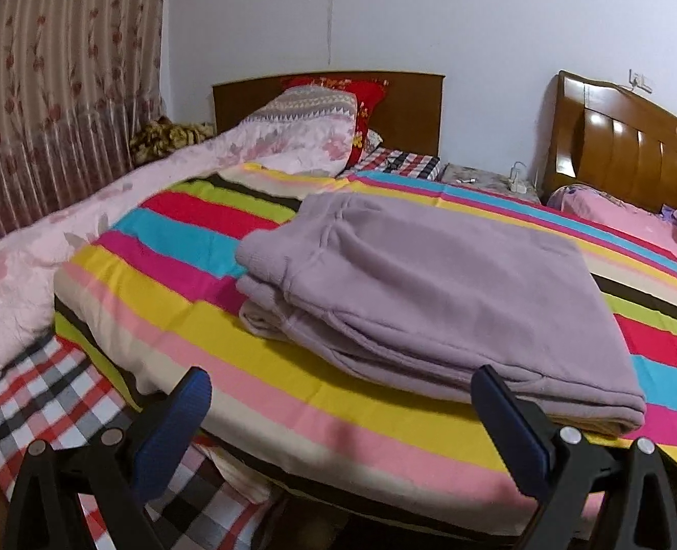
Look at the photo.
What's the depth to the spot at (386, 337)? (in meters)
0.172 meters
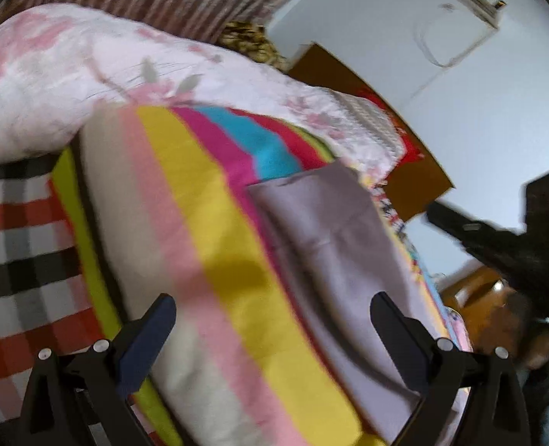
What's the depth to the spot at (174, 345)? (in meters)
0.123 meters
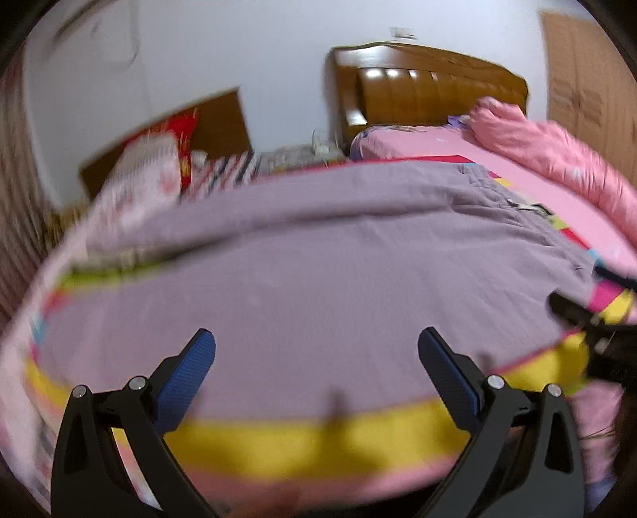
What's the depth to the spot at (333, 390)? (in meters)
0.170 meters
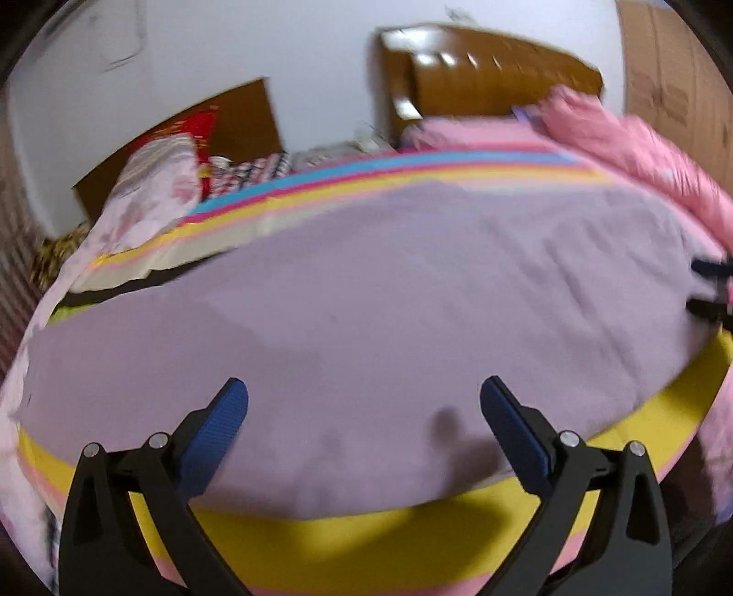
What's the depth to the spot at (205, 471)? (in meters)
0.066 meters
